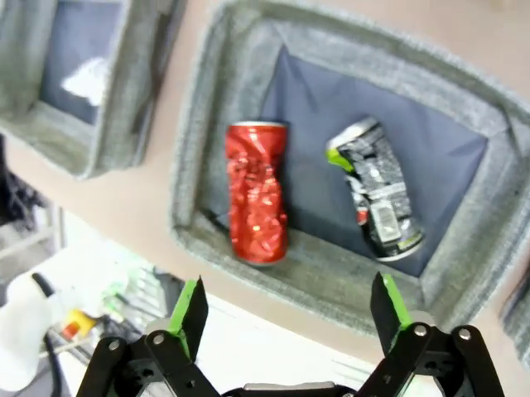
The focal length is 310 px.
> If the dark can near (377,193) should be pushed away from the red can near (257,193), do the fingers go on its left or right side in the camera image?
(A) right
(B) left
B
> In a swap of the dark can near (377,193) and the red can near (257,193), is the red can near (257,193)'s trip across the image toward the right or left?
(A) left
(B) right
B
